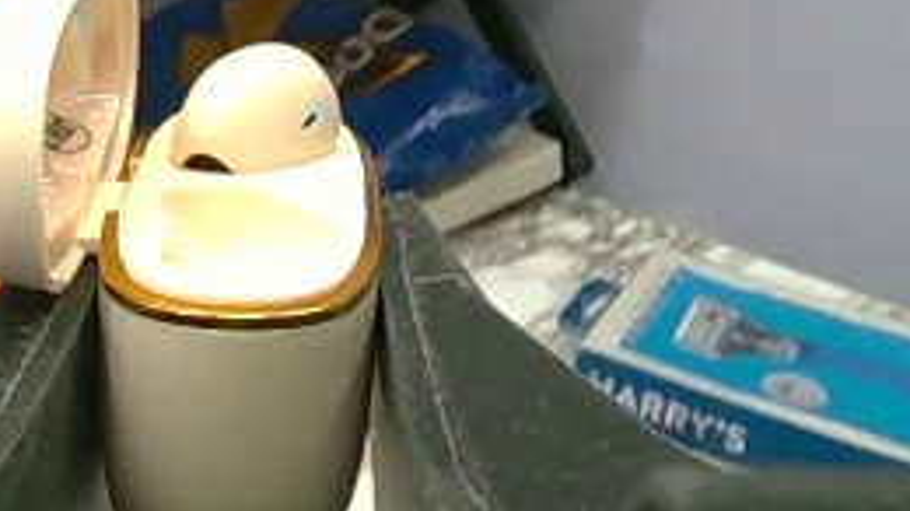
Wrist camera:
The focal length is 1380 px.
Operator: Looking at the picture, what's the actual width of the earbud at (267,103)? Roughly is fine. Spell it out.
Robot: Fifteen millimetres.
Operator: If I drew a straight line from the charging case at (236,278) to the boxed razor at (747,358), how long would it be? Roughly is fine. Spell it out.
Robot: Five hundred eighty-three millimetres.
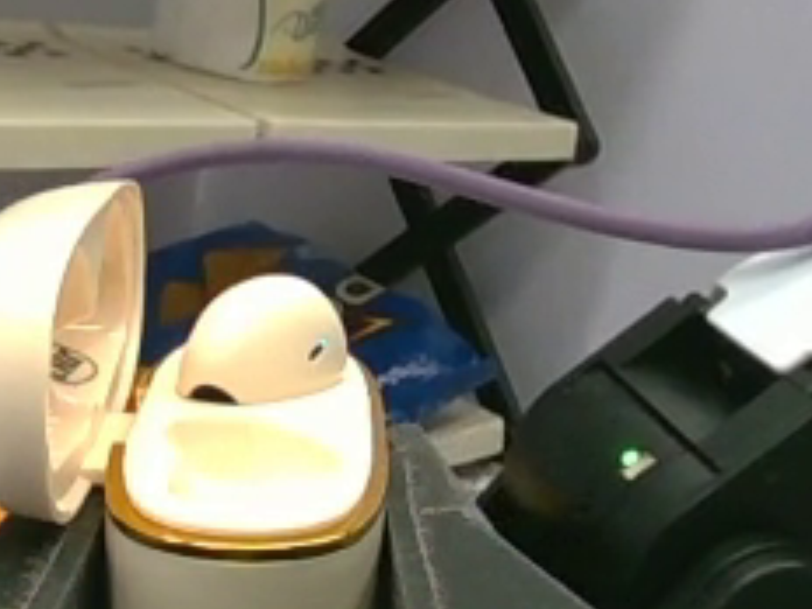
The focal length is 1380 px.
Operator: If I drew a straight line from the earbud at (264,341) to the charging case at (243,505), how long would it be? Roughly is fine. Spell it out.
Robot: Twenty-five millimetres.
